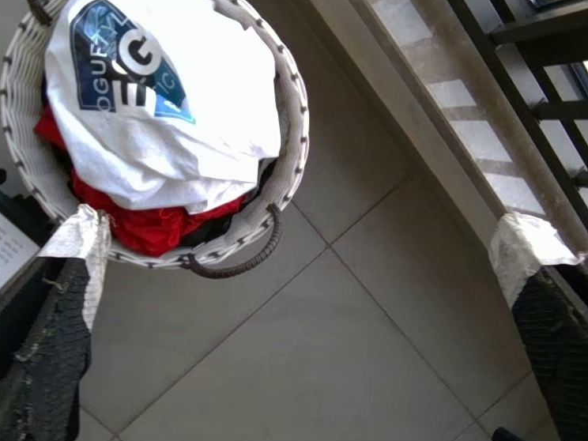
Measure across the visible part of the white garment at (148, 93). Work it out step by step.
Real span ≈ 29.2 cm
Edges: (49, 102), (273, 82)
Apparent span = √((273 - 49)² + (102 - 82)²) = 225 px
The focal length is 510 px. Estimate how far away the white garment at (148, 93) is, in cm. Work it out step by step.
Distance = focal length × real span / apparent span = 510 × 29.2 / 225 = 66.2 cm
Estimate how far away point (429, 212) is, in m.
1.23
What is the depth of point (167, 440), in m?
1.27
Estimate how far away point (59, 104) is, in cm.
62.6
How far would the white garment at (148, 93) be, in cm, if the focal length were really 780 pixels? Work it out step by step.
Distance = focal length × real span / apparent span = 780 × 29.2 / 225 = 101.2 cm
